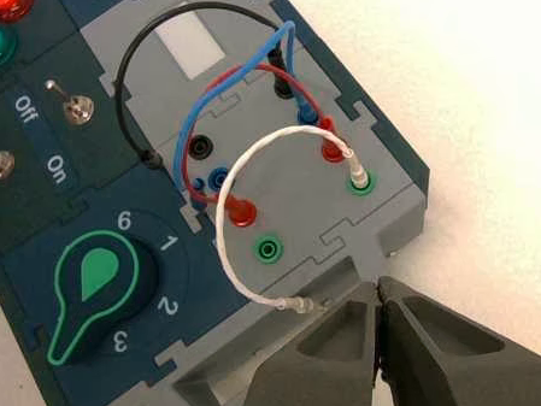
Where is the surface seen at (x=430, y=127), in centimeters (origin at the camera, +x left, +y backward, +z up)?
(-10.9, -33.7, 5.2)

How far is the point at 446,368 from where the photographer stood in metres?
0.079

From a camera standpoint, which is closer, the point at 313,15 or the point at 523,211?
the point at 523,211

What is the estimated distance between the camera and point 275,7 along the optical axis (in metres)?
0.299

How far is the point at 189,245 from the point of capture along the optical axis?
0.273 m

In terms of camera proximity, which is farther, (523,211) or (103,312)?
(523,211)

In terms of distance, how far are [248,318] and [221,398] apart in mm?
95

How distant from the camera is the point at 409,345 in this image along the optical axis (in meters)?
0.101

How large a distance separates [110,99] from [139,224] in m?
0.079

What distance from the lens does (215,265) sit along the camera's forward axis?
266mm

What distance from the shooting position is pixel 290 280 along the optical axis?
0.831ft

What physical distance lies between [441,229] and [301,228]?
11.1 centimetres

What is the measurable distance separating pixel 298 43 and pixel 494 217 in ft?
0.531

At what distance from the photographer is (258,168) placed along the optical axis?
0.275 metres

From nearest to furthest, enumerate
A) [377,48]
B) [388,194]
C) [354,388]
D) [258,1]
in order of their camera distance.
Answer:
[354,388]
[388,194]
[258,1]
[377,48]

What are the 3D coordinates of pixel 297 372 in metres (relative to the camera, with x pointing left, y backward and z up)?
(-0.004, -0.080, -0.027)

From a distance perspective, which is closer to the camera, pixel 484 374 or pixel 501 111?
pixel 484 374

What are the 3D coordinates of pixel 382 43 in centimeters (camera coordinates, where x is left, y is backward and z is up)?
(-8.2, -36.3, 11.5)

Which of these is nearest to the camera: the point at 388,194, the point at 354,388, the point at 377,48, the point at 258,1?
the point at 354,388

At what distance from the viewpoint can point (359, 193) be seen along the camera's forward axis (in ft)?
0.837

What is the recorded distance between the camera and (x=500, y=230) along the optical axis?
1.007 ft

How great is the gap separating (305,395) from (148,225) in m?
0.220

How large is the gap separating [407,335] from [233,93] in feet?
0.701
